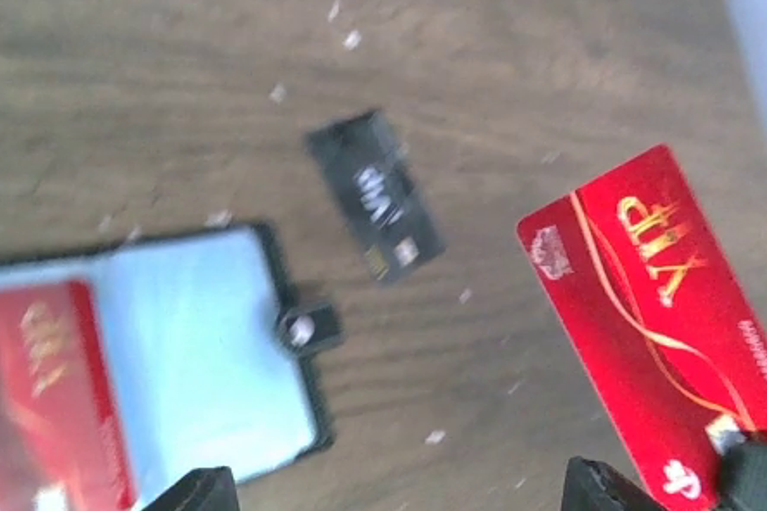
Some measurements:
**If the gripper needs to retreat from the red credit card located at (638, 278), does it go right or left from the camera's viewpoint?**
left

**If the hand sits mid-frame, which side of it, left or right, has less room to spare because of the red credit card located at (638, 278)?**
right

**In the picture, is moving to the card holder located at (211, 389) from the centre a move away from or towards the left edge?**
towards

